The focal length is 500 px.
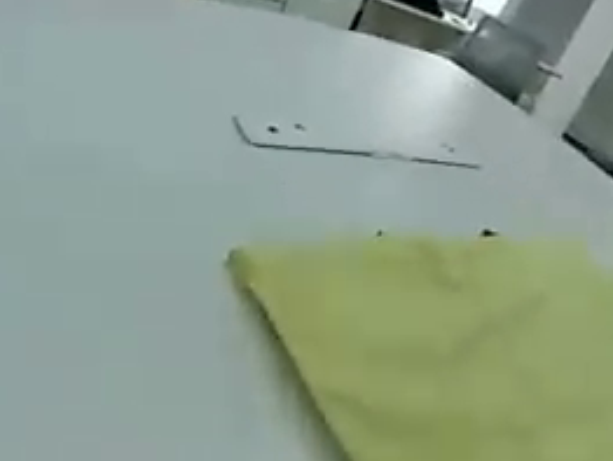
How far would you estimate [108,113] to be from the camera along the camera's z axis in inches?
14.92

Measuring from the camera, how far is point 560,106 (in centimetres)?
408.1

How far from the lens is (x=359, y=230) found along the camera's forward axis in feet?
1.13

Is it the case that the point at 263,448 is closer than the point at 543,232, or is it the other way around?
the point at 263,448

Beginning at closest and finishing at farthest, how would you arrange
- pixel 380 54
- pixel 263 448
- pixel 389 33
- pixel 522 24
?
pixel 263 448 < pixel 380 54 < pixel 389 33 < pixel 522 24

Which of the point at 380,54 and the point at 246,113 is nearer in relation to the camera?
the point at 246,113

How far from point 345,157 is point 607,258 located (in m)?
0.30

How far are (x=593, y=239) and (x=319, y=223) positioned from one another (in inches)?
13.63

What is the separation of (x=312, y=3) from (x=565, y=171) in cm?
193.2

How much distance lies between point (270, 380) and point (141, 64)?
0.40 meters

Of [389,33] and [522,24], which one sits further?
[522,24]

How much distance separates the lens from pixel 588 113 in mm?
4519

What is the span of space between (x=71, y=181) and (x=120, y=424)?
0.17m

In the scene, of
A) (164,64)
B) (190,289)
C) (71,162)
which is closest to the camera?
(190,289)

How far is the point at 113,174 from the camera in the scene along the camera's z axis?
31.2 cm

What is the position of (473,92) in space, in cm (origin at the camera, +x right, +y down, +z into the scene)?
(32.2, -28.4, 92.8)

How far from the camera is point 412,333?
26.1cm

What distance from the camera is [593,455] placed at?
8.42 inches

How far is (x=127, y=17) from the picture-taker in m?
0.63

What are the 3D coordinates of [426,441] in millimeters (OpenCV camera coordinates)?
(50, 93, 199)

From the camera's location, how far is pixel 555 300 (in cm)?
33.6

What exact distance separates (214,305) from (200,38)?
0.50 metres

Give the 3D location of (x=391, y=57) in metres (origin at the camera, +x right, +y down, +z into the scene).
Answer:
(0.153, -0.345, 0.931)
